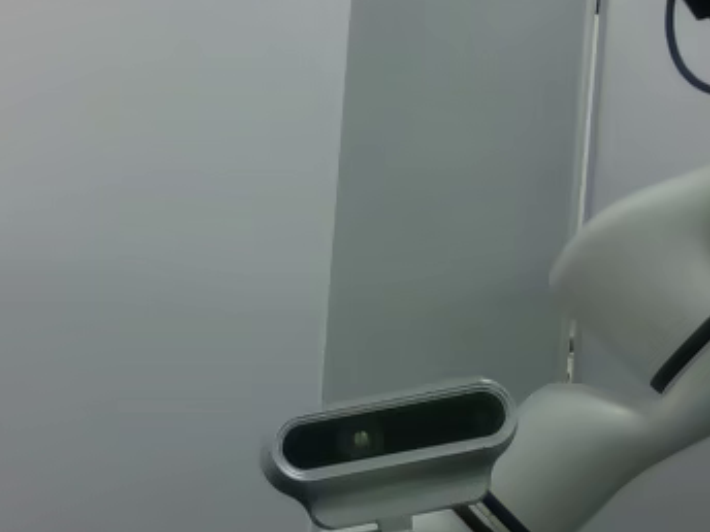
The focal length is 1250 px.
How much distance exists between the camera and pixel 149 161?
2.950 feet

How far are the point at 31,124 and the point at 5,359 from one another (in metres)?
0.168

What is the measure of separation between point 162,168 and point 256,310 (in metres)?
0.125

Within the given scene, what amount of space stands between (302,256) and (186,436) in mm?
159

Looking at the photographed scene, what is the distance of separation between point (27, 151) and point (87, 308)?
0.119 m

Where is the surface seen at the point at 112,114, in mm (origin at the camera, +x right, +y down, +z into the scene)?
(-174, -109, 893)

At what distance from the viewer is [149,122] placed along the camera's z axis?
900 mm

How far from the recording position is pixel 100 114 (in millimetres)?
890

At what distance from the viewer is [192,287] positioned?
906 mm

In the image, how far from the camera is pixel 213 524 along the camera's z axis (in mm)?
903

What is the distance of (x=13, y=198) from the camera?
0.875 m

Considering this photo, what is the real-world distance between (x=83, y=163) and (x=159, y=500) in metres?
0.248

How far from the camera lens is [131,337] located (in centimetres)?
89.2

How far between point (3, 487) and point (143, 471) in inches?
3.91

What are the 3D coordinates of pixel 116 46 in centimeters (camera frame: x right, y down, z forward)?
(-17.1, -15.8, 89.4)

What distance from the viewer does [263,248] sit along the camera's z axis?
92.6cm

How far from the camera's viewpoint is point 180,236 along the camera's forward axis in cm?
90.5

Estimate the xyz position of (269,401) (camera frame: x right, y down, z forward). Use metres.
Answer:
(-0.063, 0.100, 0.921)
